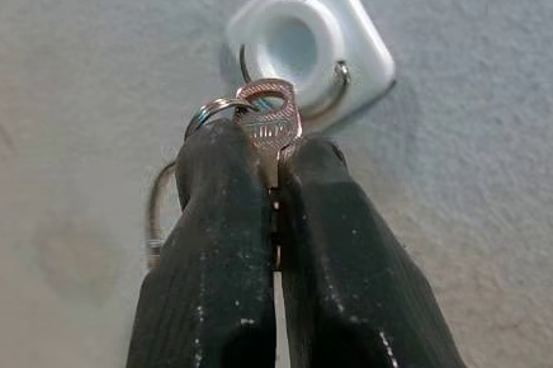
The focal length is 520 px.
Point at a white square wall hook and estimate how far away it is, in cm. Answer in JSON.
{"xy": [305, 31], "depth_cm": 14.1}
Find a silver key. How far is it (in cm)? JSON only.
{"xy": [273, 127], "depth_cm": 12.3}
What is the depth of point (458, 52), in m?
0.123
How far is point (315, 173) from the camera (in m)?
0.084
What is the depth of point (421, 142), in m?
0.133
